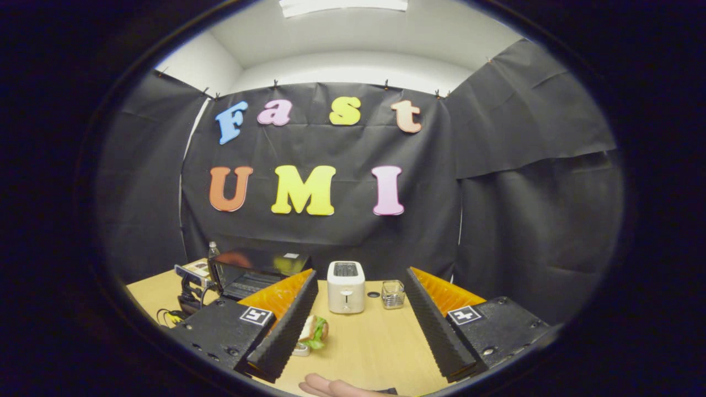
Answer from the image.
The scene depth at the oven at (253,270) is 49.7 cm.
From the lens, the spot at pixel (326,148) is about 96.3 cm away.
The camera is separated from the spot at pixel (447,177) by 99.4 cm.
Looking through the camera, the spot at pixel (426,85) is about 103.8 cm away.
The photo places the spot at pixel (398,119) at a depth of 98.7 cm.
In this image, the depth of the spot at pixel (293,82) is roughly 97.9 cm.
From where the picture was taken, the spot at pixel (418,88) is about 103.2 cm away.
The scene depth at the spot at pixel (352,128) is 97.6 cm.
